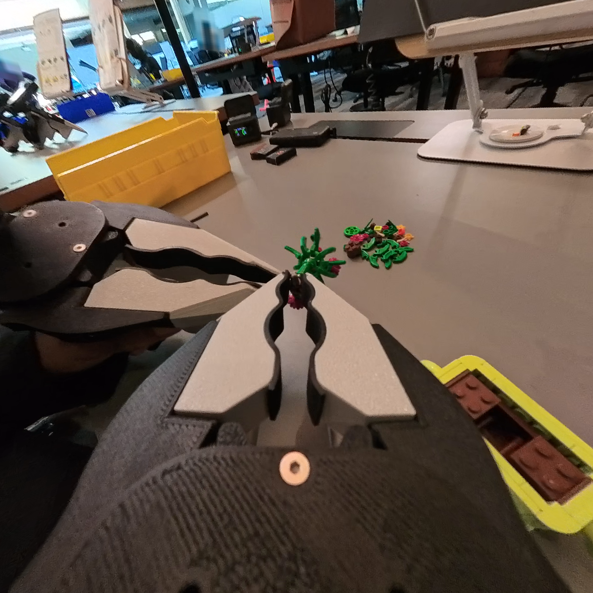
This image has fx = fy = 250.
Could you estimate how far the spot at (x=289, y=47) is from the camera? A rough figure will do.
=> Roughly 73 in.
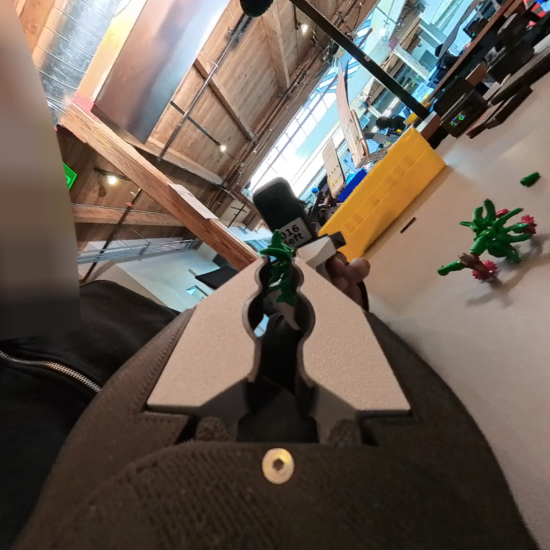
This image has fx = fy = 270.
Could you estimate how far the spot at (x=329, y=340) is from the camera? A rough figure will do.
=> Roughly 3 in.
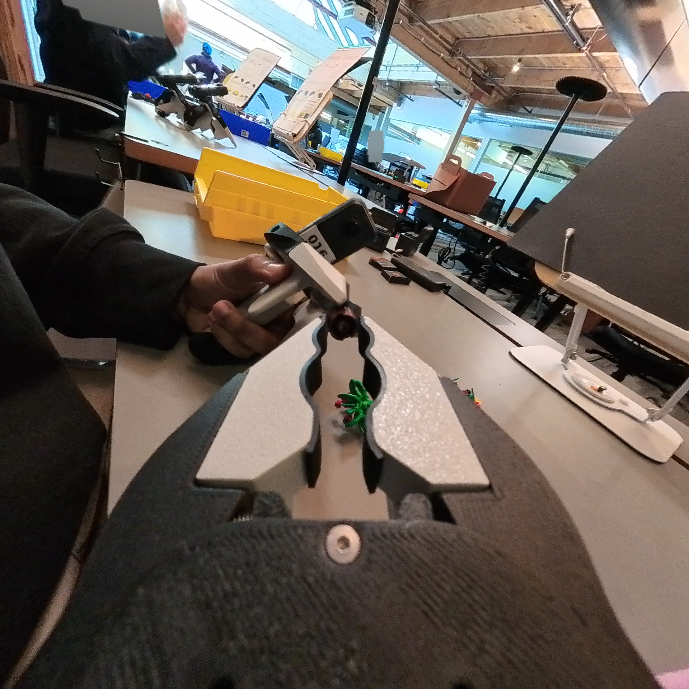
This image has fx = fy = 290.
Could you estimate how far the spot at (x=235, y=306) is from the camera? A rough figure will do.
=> Roughly 10 in.
